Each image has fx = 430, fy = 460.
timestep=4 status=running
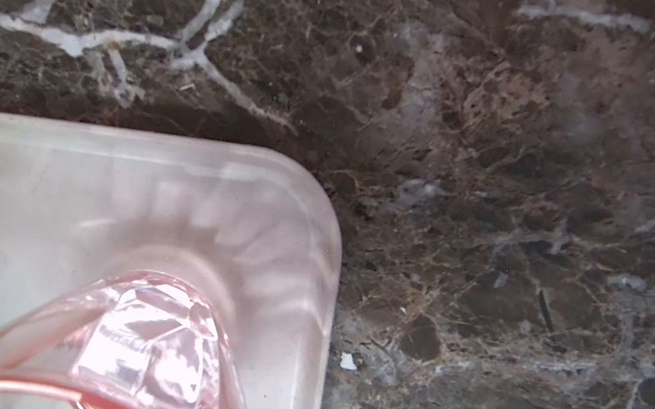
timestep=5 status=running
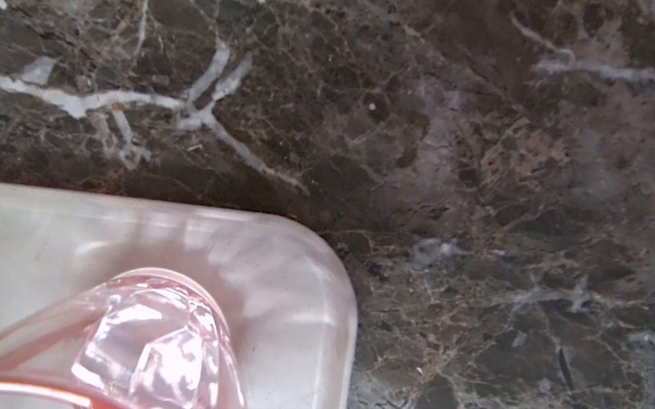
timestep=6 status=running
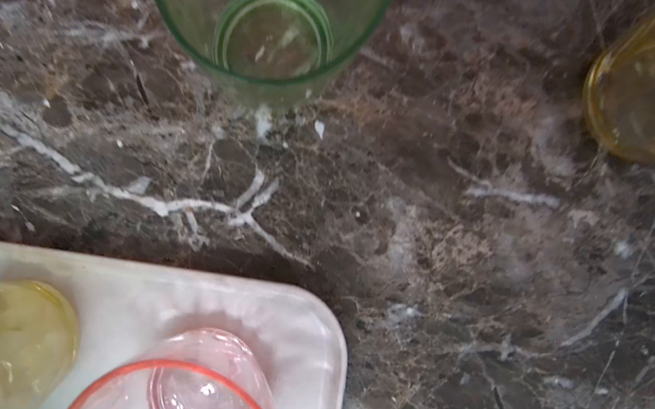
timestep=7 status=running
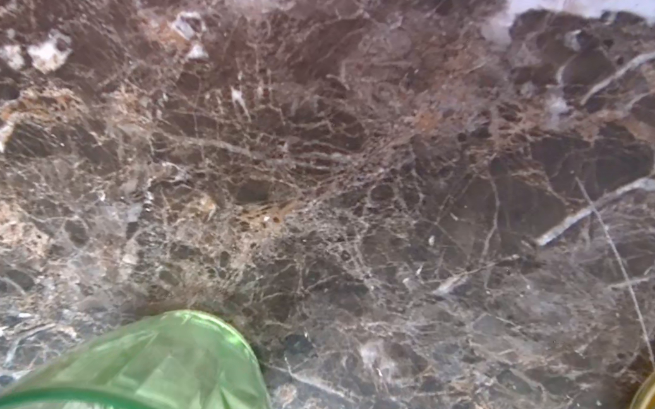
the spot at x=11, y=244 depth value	148 mm
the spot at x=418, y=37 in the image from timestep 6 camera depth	244 mm
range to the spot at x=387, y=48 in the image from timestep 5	159 mm
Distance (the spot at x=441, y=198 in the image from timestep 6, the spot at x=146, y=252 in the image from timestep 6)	162 mm
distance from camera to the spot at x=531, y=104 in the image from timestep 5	169 mm
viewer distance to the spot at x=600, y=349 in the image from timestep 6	252 mm
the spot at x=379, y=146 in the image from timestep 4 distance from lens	170 mm
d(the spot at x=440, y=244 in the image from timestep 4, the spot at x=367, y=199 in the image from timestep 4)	33 mm
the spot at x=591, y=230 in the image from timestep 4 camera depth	185 mm
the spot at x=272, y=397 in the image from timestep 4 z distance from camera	166 mm
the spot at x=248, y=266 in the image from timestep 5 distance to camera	152 mm
